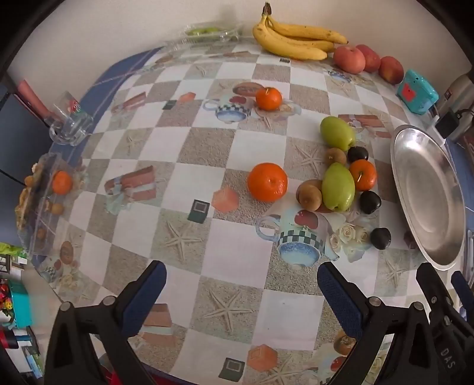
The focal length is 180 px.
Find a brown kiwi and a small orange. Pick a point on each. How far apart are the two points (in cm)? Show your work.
Brown kiwi: pixel (334, 155), depth ~ 18.2 cm
Small orange: pixel (267, 182), depth ~ 16.7 cm
Offset in the image plane ~ 9.1 cm
Depth offset = 18.2 - 16.7 = 1.5 cm
Total distance = sqrt(offset in the image plane**2 + depth offset**2) = sqrt(9.1**2 + 1.5**2) = 9.2 cm
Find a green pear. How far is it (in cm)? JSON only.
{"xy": [338, 189], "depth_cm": 15.9}
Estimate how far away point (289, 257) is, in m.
0.175
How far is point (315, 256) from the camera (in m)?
0.173
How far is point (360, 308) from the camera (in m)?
0.056
